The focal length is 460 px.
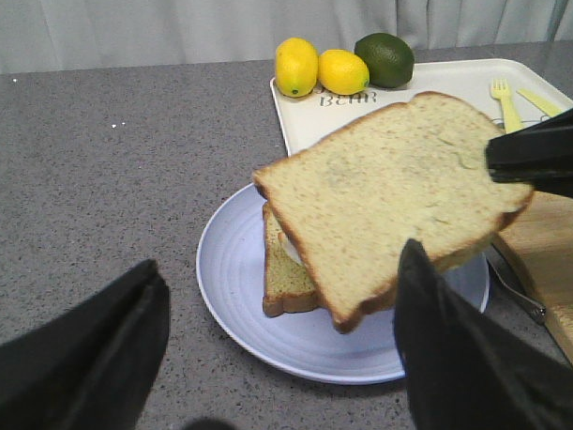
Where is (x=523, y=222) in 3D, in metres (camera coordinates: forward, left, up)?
(0.408, -0.210, -0.006)

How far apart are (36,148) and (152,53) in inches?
9.85

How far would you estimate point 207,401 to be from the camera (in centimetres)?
30.8

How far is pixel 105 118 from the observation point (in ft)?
1.936

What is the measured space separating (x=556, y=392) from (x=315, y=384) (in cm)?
26.7

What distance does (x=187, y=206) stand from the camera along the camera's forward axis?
0.456 meters

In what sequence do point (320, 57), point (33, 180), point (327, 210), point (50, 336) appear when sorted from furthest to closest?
point (320, 57)
point (33, 180)
point (327, 210)
point (50, 336)

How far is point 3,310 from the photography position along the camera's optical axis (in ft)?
1.196

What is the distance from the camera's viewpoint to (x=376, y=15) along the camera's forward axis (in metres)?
0.709

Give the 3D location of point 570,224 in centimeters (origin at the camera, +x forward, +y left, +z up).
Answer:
(40.5, -24.9, -0.8)

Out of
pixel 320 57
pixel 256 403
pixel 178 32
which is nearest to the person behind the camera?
pixel 256 403

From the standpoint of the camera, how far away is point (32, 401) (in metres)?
0.069

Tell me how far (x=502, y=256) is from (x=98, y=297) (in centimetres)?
37.0

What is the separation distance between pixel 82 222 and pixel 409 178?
0.320 m

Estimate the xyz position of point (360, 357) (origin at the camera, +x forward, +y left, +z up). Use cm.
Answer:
(32.7, -5.2, -9.9)

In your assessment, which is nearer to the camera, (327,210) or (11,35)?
(327,210)

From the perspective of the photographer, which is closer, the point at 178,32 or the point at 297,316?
the point at 297,316

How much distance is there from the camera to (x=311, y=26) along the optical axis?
70.9 centimetres

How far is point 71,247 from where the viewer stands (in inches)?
16.37

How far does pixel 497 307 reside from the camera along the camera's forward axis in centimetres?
35.9

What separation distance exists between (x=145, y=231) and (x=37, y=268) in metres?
0.092

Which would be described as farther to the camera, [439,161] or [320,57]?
[320,57]

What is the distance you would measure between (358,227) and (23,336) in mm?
191
